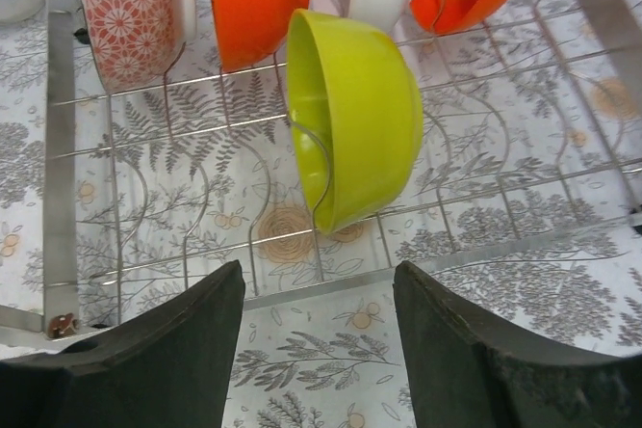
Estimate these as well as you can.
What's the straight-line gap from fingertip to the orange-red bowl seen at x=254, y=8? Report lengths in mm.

168 millimeters.

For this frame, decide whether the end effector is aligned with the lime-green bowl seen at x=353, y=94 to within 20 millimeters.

No.

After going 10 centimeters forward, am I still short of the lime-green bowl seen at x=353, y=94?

No.

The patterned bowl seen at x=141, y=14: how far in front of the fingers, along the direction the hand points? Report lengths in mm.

145 millimeters.

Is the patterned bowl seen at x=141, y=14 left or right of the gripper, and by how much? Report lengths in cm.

Left 9.5 centimeters.

